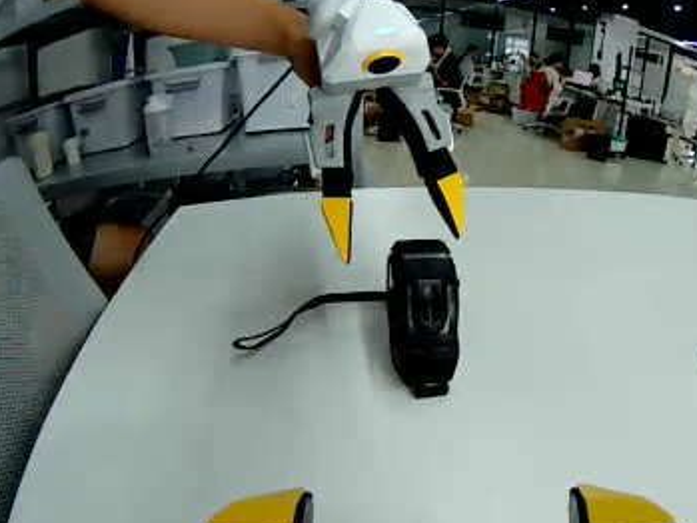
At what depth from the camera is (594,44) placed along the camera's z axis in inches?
198.84

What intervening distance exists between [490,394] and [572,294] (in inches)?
6.88

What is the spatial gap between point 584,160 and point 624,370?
4272 mm

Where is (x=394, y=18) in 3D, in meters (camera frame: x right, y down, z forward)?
(0.021, -0.156, 0.239)

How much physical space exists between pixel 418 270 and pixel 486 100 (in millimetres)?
5783

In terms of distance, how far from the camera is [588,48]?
16.864ft

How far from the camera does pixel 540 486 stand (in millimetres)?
200

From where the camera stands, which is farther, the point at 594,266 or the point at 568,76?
the point at 568,76

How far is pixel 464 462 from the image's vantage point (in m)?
0.223

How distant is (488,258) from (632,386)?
22.1 centimetres

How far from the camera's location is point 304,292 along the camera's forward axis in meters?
0.399

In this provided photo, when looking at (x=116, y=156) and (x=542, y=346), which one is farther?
(x=116, y=156)

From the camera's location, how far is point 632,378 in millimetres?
266

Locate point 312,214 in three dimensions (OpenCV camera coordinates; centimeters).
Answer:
(-5.0, -6.3, 57.1)

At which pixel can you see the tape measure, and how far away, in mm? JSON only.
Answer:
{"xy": [422, 312], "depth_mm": 263}

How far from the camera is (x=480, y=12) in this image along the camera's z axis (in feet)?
17.320

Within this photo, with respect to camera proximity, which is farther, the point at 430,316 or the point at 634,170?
the point at 634,170

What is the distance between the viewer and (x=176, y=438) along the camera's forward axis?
24.9 cm
